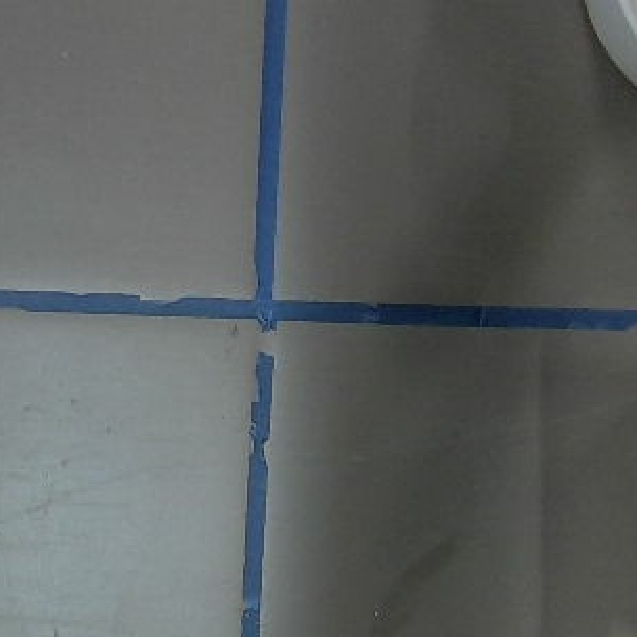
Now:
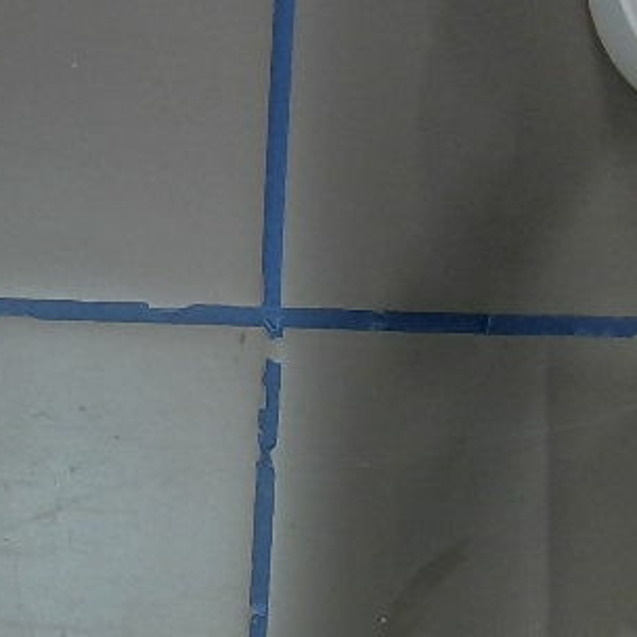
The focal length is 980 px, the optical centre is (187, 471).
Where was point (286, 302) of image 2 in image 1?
[278, 295]
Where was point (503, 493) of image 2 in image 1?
[497, 487]
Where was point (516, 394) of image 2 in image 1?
[510, 388]
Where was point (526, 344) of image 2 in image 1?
[520, 337]
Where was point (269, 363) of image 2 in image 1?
[261, 356]
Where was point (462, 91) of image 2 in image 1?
[456, 82]
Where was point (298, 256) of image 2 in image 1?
[291, 248]
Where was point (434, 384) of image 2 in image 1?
[428, 377]
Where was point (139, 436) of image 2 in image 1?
[131, 430]
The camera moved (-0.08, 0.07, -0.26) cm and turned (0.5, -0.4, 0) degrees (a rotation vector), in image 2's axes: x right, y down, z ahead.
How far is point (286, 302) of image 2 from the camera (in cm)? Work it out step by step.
Match in image 1: (278, 295)
Lens distortion: small
Without the rotation = (278, 295) rotated by (-0.5, 0.4, 0) degrees = (285, 304)
Disparity in y = 304 - 302 = 2 px, too small to triangulate
Estimated depth ~ 47.4 cm
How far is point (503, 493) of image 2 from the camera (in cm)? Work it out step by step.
Match in image 1: (497, 487)
Lens distortion: small
Without the rotation = (497, 487) rotated by (-0.5, 0.4, 0) degrees = (505, 496)
Disparity in y = 496 - 493 = 3 px, too small to triangulate
Estimated depth ~ 50.1 cm
